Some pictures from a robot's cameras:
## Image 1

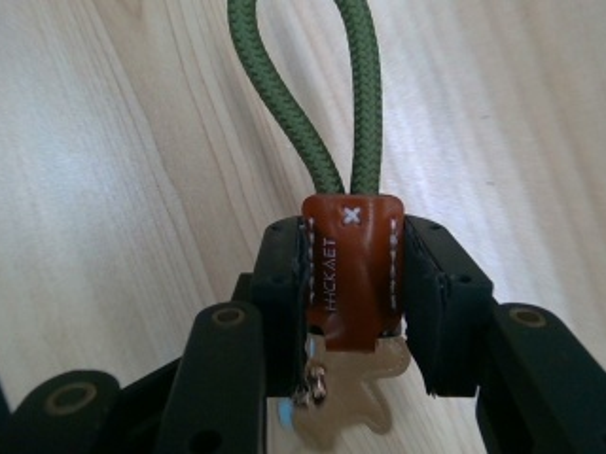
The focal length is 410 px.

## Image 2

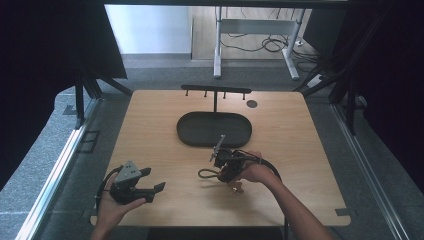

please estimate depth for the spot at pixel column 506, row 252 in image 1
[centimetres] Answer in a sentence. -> From the look of it, the spot at pixel column 506, row 252 in image 1 is 14.8 centimetres from the camera.
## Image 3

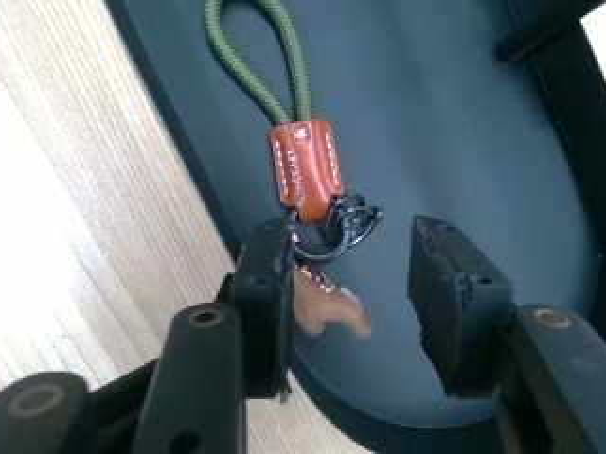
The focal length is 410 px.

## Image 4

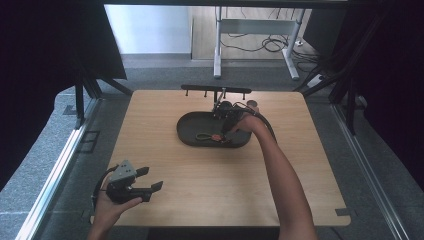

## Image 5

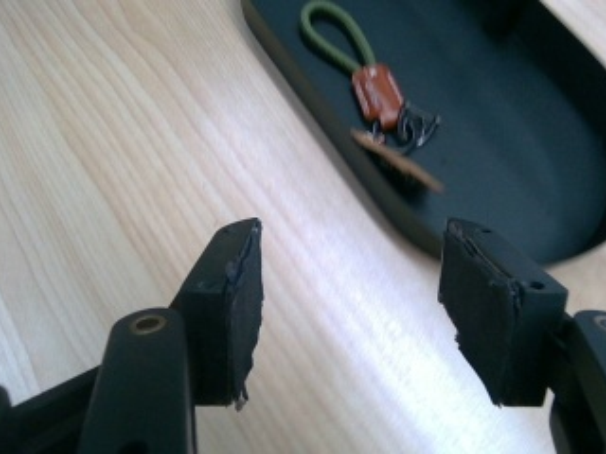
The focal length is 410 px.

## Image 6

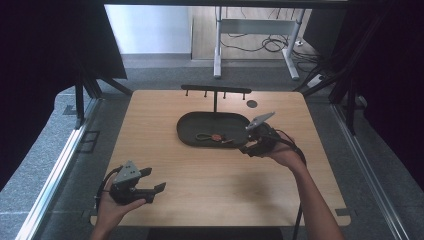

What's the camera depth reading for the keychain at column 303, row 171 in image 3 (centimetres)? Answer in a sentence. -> The range from the camera to the keychain at column 303, row 171 in image 3 is 16.4 centimetres.
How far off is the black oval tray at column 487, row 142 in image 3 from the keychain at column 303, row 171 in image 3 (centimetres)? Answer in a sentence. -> The direct distance between the keychain at column 303, row 171 in image 3 and the black oval tray at column 487, row 142 in image 3 works out to 8.3 centimetres.
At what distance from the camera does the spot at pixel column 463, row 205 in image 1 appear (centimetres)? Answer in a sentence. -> Seen from the camera, the spot at pixel column 463, row 205 in image 1 lies at a depth of 14.8 centimetres.
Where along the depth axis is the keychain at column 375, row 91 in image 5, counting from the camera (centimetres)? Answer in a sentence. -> The camera depth at the keychain at column 375, row 91 in image 5 is 24.3 centimetres.
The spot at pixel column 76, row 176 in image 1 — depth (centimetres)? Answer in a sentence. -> The spot at pixel column 76, row 176 in image 1 sits 15.5 centimetres from the camera.
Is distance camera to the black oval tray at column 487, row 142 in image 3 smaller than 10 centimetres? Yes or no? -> no
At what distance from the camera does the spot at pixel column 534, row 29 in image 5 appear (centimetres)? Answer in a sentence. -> Measured from the camera, the spot at pixel column 534, row 29 in image 5 is 25.5 centimetres away.
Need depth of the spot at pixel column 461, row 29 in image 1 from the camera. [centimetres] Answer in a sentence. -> Looking through the camera, the spot at pixel column 461, row 29 in image 1 is about 14.6 centimetres away.
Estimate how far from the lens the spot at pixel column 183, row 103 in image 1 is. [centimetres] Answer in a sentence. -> The spot at pixel column 183, row 103 in image 1 lies at roughly 15.2 centimetres from the camera.
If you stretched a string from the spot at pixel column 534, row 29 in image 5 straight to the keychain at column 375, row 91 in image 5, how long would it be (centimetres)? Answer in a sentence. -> The distance of the spot at pixel column 534, row 29 in image 5 from the keychain at column 375, row 91 in image 5 is about 11.5 centimetres.
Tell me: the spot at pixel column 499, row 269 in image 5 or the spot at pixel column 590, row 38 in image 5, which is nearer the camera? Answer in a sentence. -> In the depth comparison of the spot at pixel column 499, row 269 in image 5 and the spot at pixel column 590, row 38 in image 5, the closer one is the spot at pixel column 499, row 269 in image 5.
